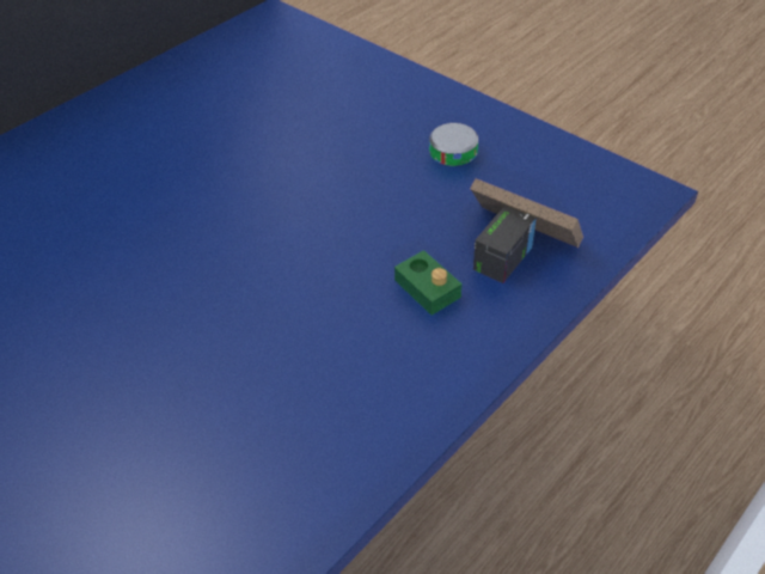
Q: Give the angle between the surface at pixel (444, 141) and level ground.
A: approx. 1 deg
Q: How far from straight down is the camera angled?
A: approx. 42 deg
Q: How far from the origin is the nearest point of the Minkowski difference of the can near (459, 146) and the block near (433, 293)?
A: approx. 24 cm
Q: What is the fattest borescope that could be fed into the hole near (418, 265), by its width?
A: approx. 3 cm
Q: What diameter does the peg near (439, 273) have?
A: approx. 2 cm
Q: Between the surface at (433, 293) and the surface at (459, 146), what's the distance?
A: approx. 34 cm
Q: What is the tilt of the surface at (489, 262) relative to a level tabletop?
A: approx. 90 deg
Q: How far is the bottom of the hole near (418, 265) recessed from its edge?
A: approx. 1 cm
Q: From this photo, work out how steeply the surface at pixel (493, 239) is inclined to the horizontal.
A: approx. 1 deg
